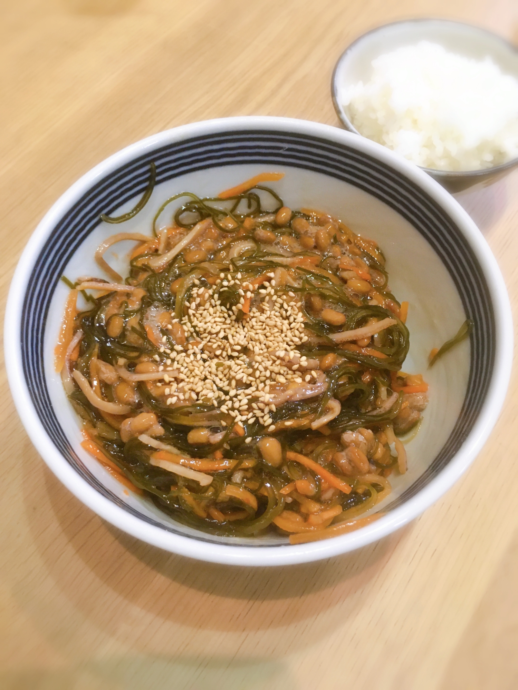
Input: I want the one farther from the camera, the shredded carrot at pixel (333, 530) or the green seaweed strand at pixel (139, 203).
Output: The green seaweed strand
Input: what is distance of the spot at pixel (13, 469) to the camera
Give it in centimeters.
Output: 26 centimeters
Input: Along the viewing direction, how far away is the spot at pixel (379, 56), in centimeters?
Output: 35 centimeters
Input: In this picture, how far from the camera is the spot at pixel (430, 520), in centimeters?
Output: 25 centimeters
Input: dist the shredded carrot at pixel (333, 530) to the green seaweed strand at pixel (139, 203), in centimeters?
Output: 15 centimeters
Input: How far is the spot at pixel (430, 520) away from the spot at pixel (379, 56), in centimeters?
Output: 24 centimeters
Input: distance from camera to the spot at pixel (446, 212), in centimeters?
Output: 24 centimeters
